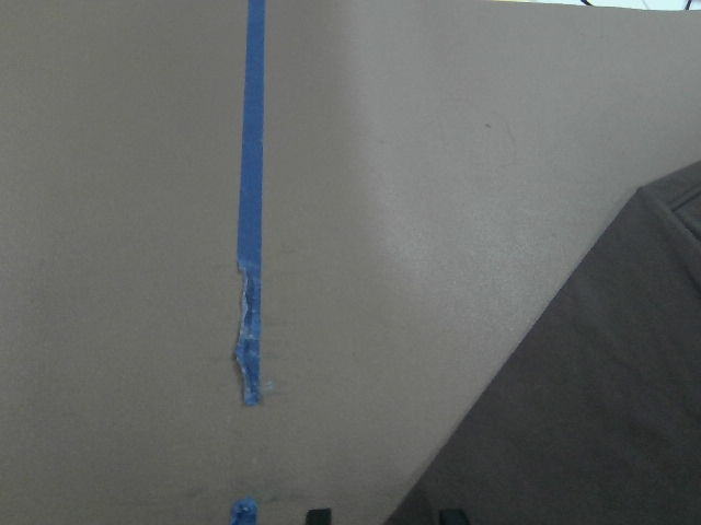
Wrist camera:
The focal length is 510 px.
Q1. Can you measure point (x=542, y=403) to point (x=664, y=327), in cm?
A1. 7 centimeters

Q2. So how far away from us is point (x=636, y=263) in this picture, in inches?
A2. 9 inches

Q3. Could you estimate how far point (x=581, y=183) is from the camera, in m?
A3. 0.25 meters

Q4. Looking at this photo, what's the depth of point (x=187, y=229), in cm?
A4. 22 centimeters

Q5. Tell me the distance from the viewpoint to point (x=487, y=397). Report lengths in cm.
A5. 19 centimeters

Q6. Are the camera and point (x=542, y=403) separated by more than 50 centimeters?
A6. no

